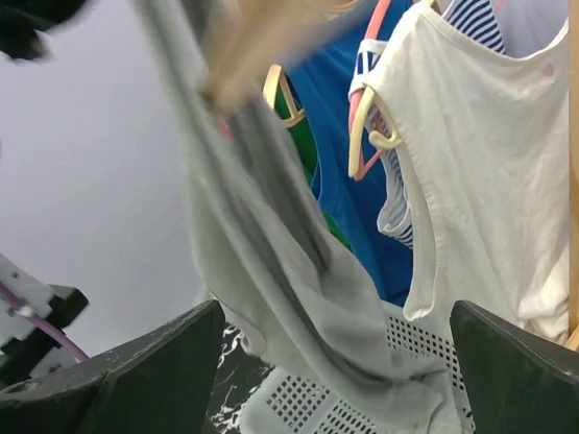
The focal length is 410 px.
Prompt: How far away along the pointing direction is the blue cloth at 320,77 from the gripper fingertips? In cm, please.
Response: 36.8 cm.

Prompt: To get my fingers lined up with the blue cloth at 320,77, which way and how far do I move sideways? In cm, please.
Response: Best guess: 1.6 cm to the left.

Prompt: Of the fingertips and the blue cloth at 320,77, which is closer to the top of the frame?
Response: The blue cloth at 320,77 is closer to the top edge than the fingertips.

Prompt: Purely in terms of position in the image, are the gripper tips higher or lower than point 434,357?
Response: In the image, the gripper tips appear higher than point 434,357.

